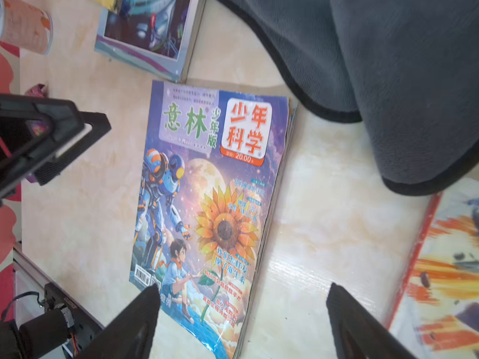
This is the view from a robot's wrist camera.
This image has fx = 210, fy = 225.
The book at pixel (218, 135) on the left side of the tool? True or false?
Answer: true
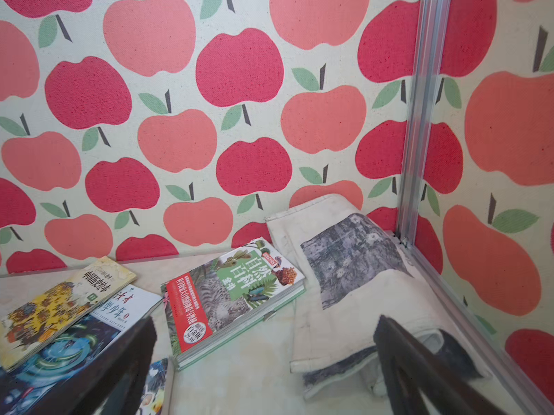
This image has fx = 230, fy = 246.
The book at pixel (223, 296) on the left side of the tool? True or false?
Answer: true
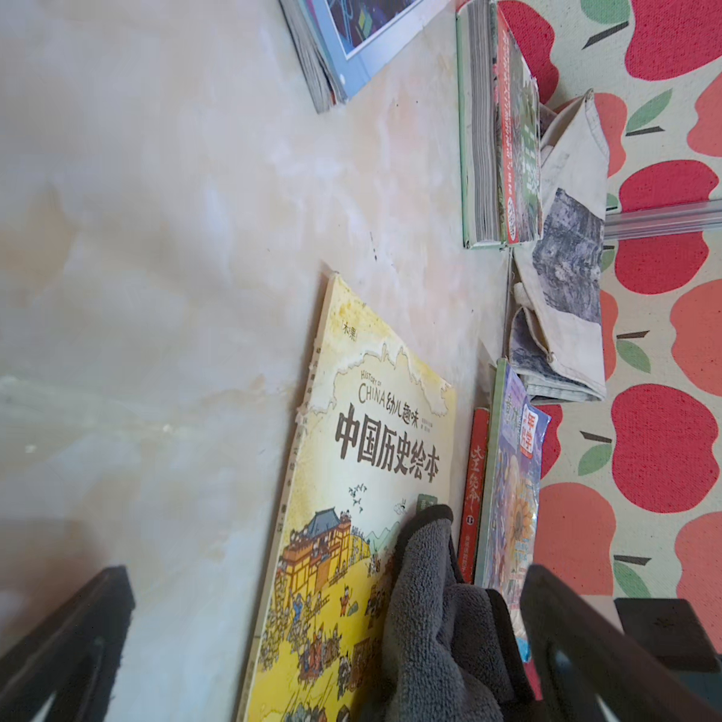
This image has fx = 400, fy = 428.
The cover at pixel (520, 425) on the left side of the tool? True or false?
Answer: false
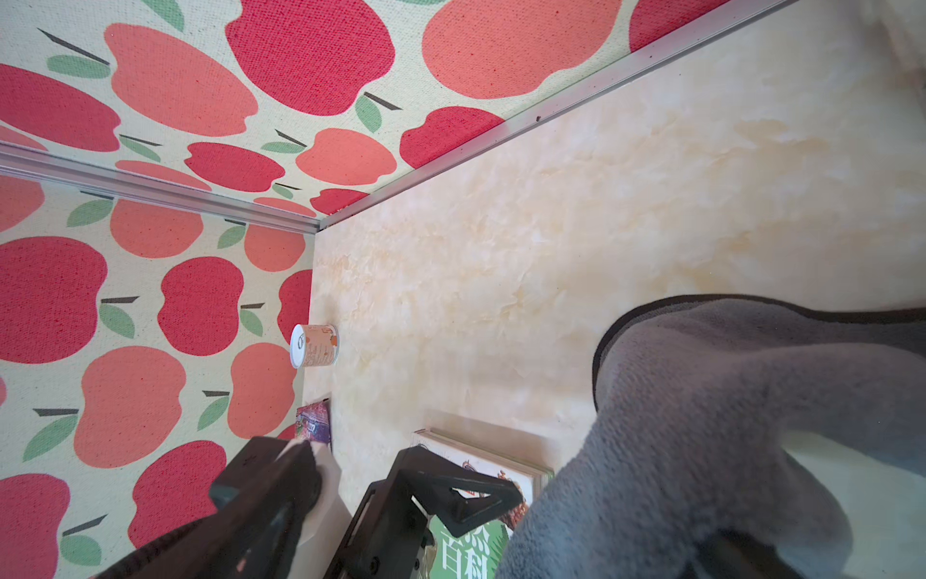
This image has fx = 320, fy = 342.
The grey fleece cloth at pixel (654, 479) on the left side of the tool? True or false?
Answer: false
